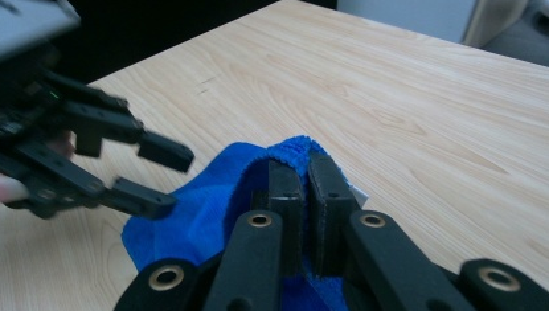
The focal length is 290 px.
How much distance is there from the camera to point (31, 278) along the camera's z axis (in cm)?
22.8

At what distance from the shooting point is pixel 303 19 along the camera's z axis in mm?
508

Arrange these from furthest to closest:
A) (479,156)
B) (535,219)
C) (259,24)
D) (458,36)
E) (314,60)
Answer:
1. (458,36)
2. (259,24)
3. (314,60)
4. (479,156)
5. (535,219)

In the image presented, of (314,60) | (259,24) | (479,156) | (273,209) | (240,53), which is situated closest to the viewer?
(273,209)

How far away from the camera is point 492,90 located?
0.315 m

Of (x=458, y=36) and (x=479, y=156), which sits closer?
(x=479, y=156)

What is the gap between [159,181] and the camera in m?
0.282

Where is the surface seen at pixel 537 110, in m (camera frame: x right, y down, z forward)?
(0.263, -0.045, 0.286)

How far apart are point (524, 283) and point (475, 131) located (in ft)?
0.898

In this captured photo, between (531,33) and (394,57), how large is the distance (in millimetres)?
1621

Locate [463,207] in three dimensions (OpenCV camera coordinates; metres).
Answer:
(0.148, 0.040, 0.224)

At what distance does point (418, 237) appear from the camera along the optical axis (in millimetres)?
212

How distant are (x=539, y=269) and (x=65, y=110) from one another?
325mm

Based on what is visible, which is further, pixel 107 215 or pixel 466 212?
pixel 107 215

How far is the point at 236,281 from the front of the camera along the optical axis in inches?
1.95

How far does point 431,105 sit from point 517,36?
165.0cm

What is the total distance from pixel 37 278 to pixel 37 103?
0.147 metres

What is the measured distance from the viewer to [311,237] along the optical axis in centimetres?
8.4

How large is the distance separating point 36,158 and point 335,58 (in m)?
0.354

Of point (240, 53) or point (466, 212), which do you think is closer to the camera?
point (466, 212)

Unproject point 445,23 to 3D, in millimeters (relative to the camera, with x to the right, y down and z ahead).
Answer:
(785, -609, 1317)

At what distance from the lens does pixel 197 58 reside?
453mm

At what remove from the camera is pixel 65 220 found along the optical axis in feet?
0.865
